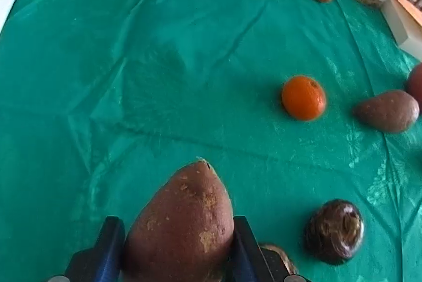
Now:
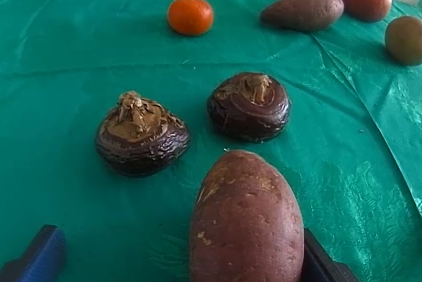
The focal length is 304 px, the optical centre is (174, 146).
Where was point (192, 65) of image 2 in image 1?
[296, 163]
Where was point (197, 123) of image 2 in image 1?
[290, 240]
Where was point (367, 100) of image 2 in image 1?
[403, 218]
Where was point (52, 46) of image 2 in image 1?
[159, 90]
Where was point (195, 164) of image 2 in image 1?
hidden
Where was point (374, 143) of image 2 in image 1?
[395, 262]
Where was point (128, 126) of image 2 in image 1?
hidden
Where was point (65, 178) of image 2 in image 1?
out of view
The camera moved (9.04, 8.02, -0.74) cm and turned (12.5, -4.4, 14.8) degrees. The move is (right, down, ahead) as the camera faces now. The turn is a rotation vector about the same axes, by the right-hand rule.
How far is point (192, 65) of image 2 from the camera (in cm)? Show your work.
In image 1: (296, 163)
Lens distortion: too large to triangulate
Depth by eye: about 18.9 cm
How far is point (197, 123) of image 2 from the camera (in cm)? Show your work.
In image 1: (290, 240)
Lens distortion: too large to triangulate
Depth by eye: about 15.9 cm
